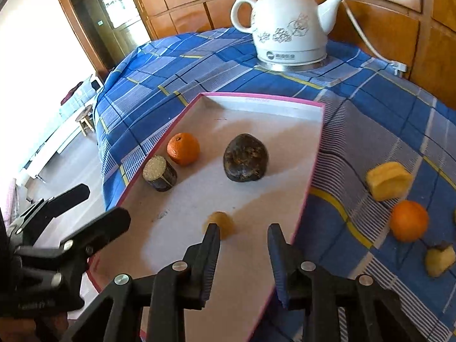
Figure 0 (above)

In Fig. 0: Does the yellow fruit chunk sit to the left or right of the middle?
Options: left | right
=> right
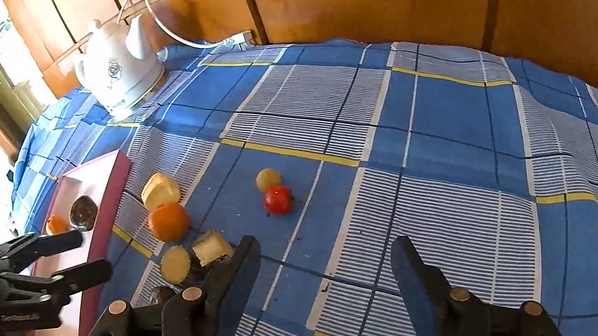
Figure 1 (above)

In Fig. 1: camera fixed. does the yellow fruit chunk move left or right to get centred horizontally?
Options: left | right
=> right
